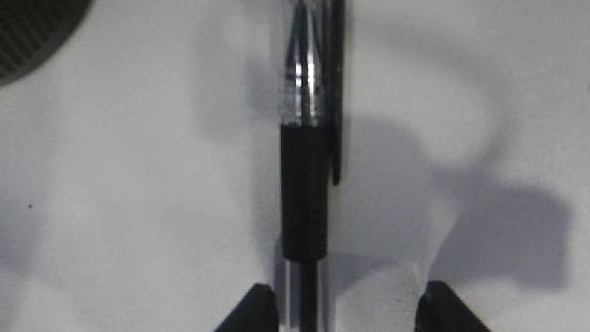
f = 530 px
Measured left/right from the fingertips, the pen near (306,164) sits 8 mm left.
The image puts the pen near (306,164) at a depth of 112 mm.
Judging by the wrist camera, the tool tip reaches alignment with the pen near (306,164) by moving up.
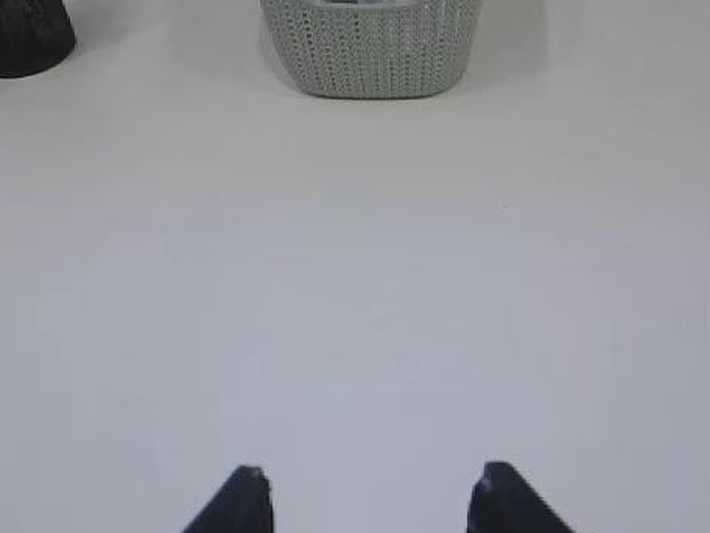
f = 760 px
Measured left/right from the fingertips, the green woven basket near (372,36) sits 12 mm right.
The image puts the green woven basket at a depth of 483 mm.
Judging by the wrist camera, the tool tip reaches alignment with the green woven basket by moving up.
